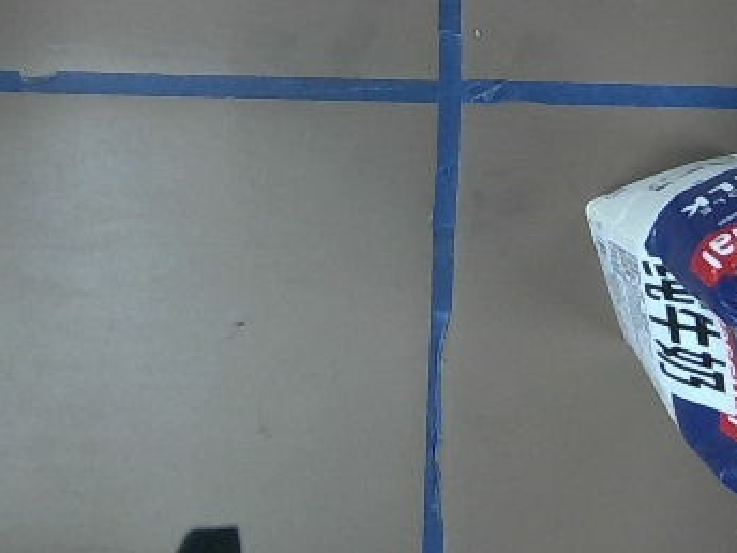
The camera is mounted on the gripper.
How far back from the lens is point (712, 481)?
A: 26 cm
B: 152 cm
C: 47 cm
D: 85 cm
C
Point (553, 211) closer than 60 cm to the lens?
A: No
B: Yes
B
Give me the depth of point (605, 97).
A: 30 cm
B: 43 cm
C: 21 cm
B
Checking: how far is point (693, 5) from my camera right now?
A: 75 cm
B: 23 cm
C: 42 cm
C
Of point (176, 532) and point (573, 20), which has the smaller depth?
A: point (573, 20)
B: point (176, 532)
A
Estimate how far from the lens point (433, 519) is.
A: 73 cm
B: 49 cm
B
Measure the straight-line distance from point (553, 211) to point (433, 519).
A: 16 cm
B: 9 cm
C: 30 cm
A
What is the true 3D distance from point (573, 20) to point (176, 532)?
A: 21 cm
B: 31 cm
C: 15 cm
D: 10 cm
B
